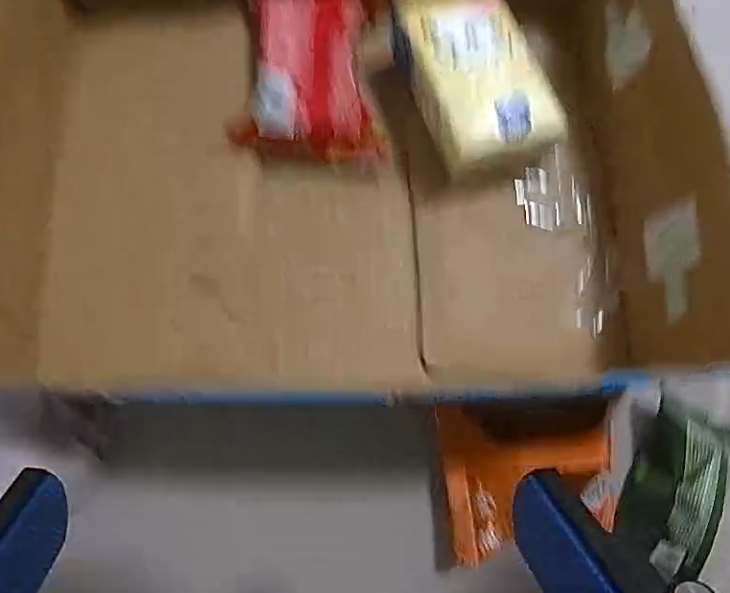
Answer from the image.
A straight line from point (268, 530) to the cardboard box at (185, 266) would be 129 millimetres long.
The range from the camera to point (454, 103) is 258 millimetres.
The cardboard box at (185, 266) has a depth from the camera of 270 millimetres.
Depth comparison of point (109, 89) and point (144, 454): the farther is point (109, 89).
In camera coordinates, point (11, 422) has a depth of 240 millimetres.
